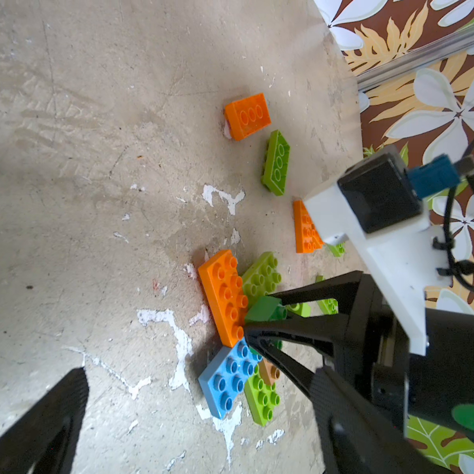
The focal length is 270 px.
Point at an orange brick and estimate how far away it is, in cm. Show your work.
Position in the image: (221, 282)
Edge pixels: (214, 256), (241, 338)
Size in pixels = √((241 - 214)² + (338 - 256)²) = 86 px
Actual size ≈ 6.5 cm
Distance from the camera = focal length · actual size / size in pixels = 270 · 6.5 / 86 = 20.4 cm
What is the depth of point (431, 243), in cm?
13.2
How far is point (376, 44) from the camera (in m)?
0.632
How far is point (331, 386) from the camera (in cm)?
8.4
